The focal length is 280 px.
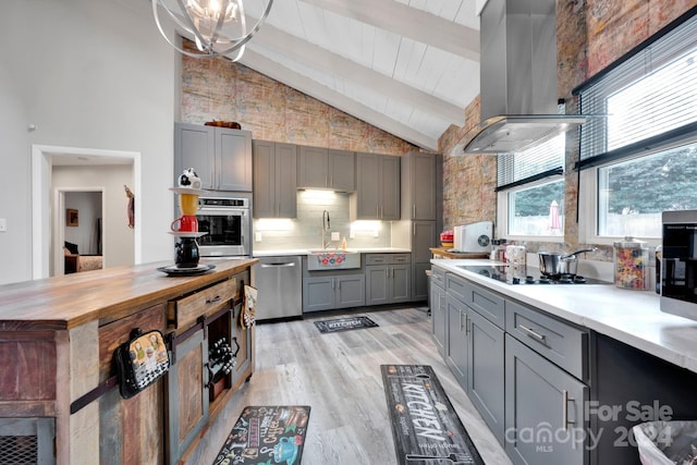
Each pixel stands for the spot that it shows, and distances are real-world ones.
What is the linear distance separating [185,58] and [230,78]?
2.07ft

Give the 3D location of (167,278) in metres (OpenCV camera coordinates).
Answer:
(-0.94, 0.24, 1.47)

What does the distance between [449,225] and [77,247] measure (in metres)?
7.93

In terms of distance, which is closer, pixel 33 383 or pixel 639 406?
pixel 33 383

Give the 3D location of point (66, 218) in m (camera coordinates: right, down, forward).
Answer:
(-6.25, -0.31, 6.25)

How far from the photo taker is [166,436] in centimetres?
124

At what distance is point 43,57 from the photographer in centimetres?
316

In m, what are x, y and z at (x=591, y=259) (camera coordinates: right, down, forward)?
(1.59, 0.18, 1.84)

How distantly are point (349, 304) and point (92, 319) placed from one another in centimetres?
349

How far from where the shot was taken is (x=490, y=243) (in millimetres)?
3119

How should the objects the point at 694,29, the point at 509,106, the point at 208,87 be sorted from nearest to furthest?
the point at 694,29 → the point at 509,106 → the point at 208,87

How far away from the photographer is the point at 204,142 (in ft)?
11.8

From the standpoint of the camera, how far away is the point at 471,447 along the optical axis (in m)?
1.58

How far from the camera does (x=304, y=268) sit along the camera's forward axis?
396 centimetres

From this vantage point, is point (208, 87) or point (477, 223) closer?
point (477, 223)

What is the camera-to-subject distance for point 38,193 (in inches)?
125

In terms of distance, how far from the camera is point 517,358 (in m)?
1.37

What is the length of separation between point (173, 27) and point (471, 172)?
4.57m

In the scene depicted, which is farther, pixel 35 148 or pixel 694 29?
pixel 35 148

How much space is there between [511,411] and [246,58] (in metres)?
4.87

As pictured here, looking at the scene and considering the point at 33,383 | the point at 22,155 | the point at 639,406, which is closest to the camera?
the point at 33,383

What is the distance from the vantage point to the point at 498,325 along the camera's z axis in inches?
61.9

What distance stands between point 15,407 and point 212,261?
1.35 metres
